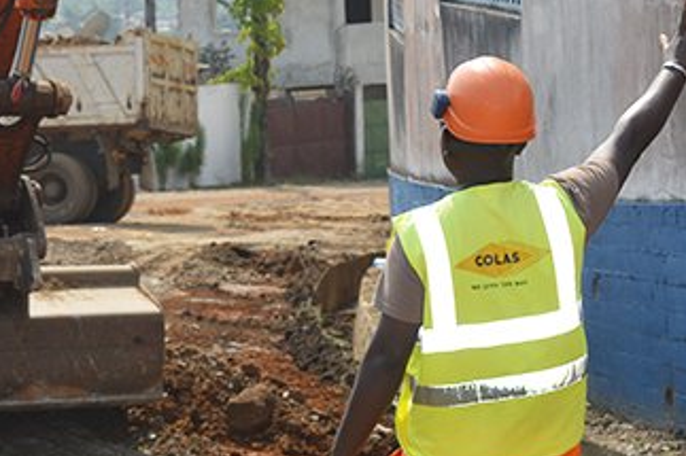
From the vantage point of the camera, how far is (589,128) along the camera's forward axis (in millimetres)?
9860

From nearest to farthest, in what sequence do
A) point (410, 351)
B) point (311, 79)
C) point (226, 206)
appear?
point (410, 351), point (226, 206), point (311, 79)

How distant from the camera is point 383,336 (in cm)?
540

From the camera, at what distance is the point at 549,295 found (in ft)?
18.0

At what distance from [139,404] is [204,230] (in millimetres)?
15104

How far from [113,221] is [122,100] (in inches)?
56.1

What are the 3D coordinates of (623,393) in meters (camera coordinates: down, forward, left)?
(0.68, 9.66, -1.16)

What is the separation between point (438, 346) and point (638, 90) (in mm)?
4192

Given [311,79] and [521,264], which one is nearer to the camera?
[521,264]

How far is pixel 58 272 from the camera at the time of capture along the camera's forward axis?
1021 centimetres

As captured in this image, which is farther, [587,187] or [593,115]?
[593,115]

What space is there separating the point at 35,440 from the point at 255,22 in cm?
3370

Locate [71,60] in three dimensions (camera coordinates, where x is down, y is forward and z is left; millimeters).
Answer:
(-1898, 25974, 3076)

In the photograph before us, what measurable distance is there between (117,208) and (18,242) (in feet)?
56.4

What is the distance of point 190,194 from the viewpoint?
119 feet

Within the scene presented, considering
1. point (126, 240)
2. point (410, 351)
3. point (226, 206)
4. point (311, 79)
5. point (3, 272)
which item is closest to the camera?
point (410, 351)

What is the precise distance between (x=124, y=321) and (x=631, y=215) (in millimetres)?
2171

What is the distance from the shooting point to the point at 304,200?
107 feet

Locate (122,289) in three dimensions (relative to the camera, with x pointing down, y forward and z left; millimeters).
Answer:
(275, 10237, 981)

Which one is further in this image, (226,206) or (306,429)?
(226,206)

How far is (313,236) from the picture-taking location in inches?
900

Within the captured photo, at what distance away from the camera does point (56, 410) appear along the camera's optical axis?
9.83m

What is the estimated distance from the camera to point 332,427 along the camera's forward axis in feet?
34.8
